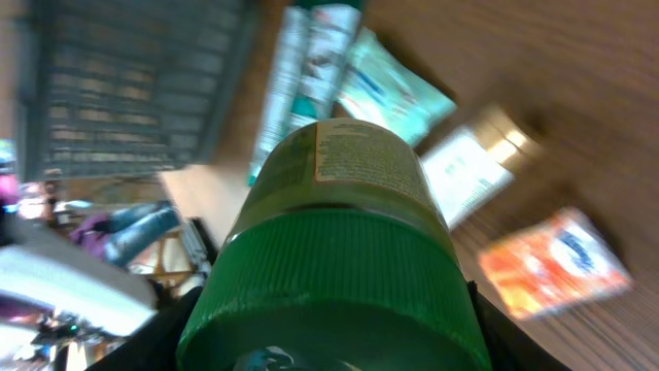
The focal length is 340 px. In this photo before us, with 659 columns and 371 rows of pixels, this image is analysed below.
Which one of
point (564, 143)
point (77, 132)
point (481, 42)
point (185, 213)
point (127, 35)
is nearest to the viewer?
point (564, 143)

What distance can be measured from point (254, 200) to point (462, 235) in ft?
0.837

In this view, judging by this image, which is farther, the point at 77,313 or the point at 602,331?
the point at 77,313

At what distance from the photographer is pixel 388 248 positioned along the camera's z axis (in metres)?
0.066

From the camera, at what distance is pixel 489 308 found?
0.089 m

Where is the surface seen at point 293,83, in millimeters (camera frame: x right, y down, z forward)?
(-44, -135, 450)

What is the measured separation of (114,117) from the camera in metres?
0.482

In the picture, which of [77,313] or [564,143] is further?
[77,313]

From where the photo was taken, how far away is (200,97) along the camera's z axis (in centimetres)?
55.0

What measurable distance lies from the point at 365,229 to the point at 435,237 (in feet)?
0.063

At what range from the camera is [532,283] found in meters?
0.232

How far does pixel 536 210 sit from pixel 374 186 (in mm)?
232

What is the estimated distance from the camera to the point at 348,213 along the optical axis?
0.070 metres

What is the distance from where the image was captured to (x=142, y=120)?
0.512 metres

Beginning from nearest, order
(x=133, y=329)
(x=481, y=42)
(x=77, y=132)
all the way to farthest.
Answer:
(x=133, y=329) < (x=481, y=42) < (x=77, y=132)

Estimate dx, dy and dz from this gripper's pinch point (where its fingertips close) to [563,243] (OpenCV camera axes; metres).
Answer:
(0.158, 0.004, 0.126)

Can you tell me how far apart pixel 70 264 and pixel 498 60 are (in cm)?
46.2

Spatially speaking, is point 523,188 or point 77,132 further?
point 77,132

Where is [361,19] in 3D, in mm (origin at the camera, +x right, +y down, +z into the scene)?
(41, -191, 384)

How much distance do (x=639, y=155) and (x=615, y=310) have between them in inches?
4.10

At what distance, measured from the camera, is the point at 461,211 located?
0.266m

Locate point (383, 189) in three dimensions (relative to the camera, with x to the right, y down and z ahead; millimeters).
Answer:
(14, 1, 80)

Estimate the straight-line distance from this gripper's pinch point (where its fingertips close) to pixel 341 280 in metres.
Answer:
0.041

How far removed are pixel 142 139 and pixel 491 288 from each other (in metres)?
0.527

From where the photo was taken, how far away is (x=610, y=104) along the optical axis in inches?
8.89

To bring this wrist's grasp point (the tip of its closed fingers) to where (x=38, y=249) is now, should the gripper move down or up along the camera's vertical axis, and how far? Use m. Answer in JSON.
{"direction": "down", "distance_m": 0.028}

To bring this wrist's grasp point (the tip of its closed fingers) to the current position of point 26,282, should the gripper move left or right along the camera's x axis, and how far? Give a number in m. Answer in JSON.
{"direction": "left", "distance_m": 0.293}
